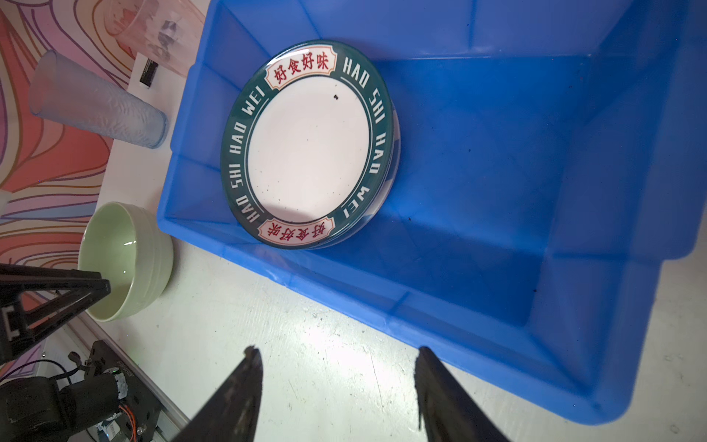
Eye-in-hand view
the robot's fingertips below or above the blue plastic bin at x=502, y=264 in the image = Below.
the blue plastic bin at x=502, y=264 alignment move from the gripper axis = Right 13.9 centimeters, down 3.7 centimeters.
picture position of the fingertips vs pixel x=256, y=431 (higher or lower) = Higher.
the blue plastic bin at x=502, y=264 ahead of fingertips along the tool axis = 10.6 centimeters.
